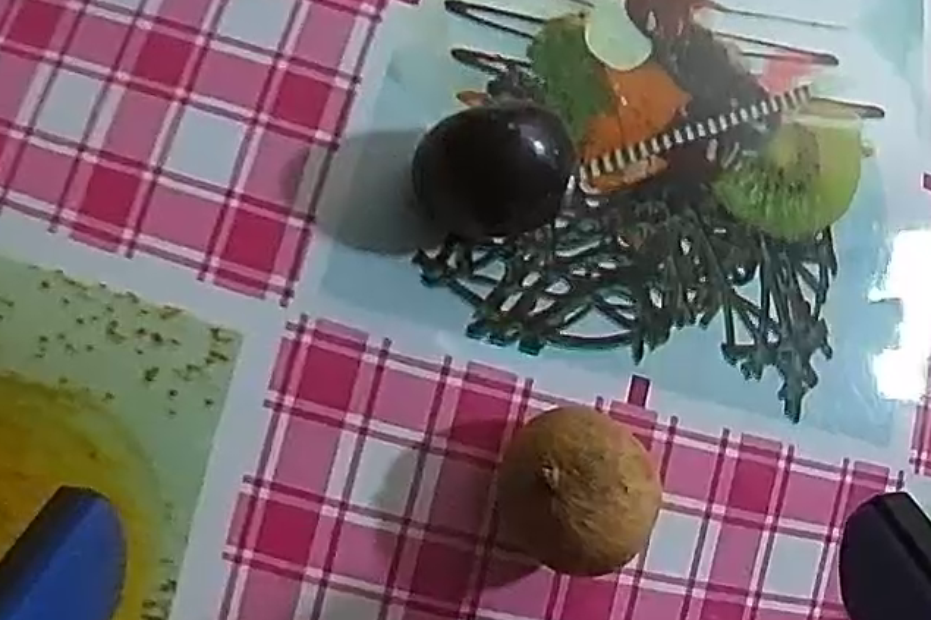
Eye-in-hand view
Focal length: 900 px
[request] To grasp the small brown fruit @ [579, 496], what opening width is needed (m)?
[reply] 0.025
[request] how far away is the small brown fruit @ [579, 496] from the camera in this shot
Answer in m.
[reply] 0.127
